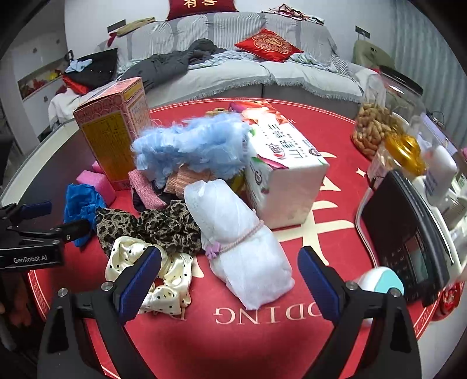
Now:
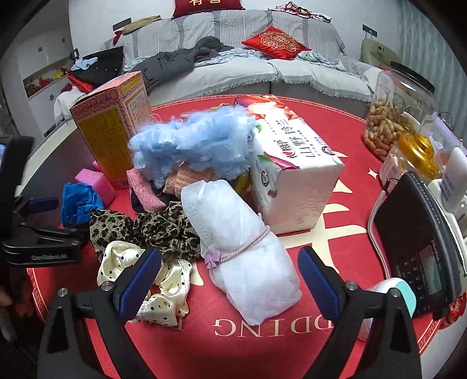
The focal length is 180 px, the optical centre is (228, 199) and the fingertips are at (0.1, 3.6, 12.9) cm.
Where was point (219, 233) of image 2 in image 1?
[219, 226]
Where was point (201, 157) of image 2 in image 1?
[200, 159]
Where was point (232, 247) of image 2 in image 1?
[231, 239]
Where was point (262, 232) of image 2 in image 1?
[257, 225]
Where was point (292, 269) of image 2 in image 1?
[285, 258]
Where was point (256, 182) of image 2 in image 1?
[250, 181]
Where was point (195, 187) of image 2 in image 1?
[196, 186]
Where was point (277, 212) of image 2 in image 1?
[269, 208]
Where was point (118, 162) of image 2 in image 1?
[120, 164]
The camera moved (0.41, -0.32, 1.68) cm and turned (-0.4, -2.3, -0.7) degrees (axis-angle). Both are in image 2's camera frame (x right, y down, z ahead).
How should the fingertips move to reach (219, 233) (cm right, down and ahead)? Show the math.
In image 1: (219, 226)
Lens distortion: small
Corrected for the turn = (219, 226) rotated by (0.4, 2.3, 0.7) degrees = (226, 225)
Shift in y = 225 - 233 = -8 px, too small to triangulate
Depth by eye ~ 12.0 cm
Right of the camera = (x - centre x) * depth / focal length = (219 - 228) * 12.0 / 180 = -0.6 cm
Down from the camera = (y - centre y) * depth / focal length = (233 - 199) * 12.0 / 180 = 2.3 cm
From the fingertips = (right, down, depth) - fingertips = (-0.6, 2.3, 12.0) - (0.1, 3.6, 12.9) = (-0.7, -1.3, -0.9) cm
Is that point where the fingertips would close? maybe
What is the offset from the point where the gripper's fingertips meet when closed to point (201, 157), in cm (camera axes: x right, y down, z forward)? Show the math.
In image 1: (200, 159)
Lens distortion: small
Corrected for the turn = (200, 159) rotated by (0.4, 2.3, 0.7) degrees = (208, 158)
Shift in x = 208 - 201 = 7 px, too small to triangulate
Depth by eye ~ 15.0 cm
Right of the camera ~ -2.4 cm
Down from the camera ~ -3.6 cm
From the fingertips = (right, down, depth) - fingertips = (-2.4, -3.6, 15.0) - (0.1, 3.6, 12.9) = (-2.5, -7.2, 2.1) cm
Is that point where the fingertips would close? no
